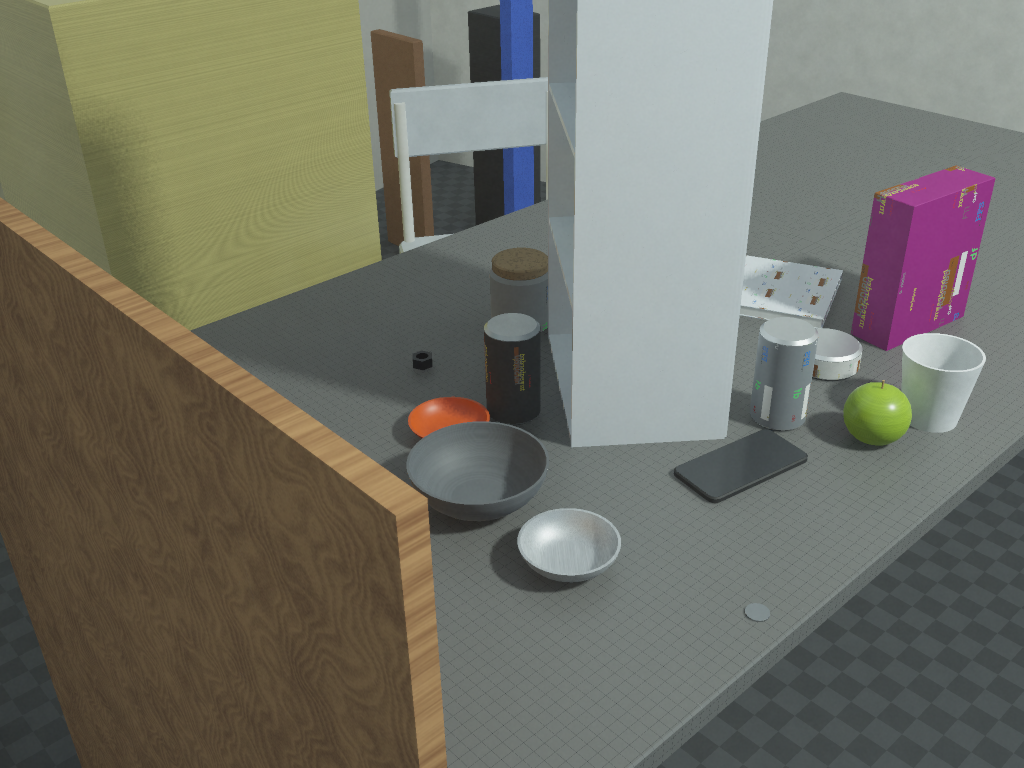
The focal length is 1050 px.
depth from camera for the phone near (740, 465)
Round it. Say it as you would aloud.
One hundred seventeen centimetres.
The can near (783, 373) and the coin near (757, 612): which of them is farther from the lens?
The can.
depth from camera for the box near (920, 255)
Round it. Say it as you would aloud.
One hundred thirty-five centimetres.
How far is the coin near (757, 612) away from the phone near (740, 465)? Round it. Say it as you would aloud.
Twenty-three centimetres.
